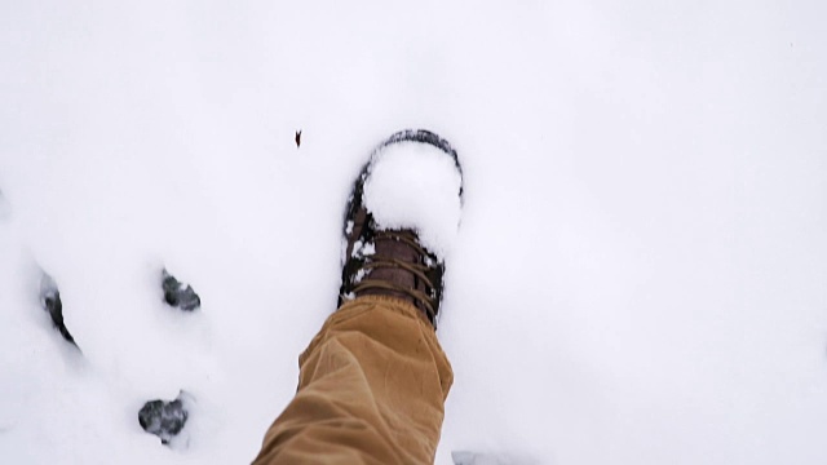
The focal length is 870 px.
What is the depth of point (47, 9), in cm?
83.0
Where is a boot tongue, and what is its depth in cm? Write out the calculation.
Location: (396, 273)
Endpoints: (383, 238), (414, 302)
Size in the image = sqrt((414 - 383)^2 + (302 - 238)^2) = 71 px
True size: about 7.3 cm
Depth = focal length * true size / size in the image = 870 * 7.3 / 71 = 89.5 cm
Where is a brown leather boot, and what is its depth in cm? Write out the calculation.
Location: (396, 246)
Endpoints: (385, 295), (411, 132)
Size in the image = sqrt((411 - 385)^2 + (295 - 132)^2) = 165 px
True size: about 16.6 cm
Depth = focal length * true size / size in the image = 870 * 16.6 / 165 = 87.5 cm
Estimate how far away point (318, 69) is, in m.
0.855
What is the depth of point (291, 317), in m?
0.850
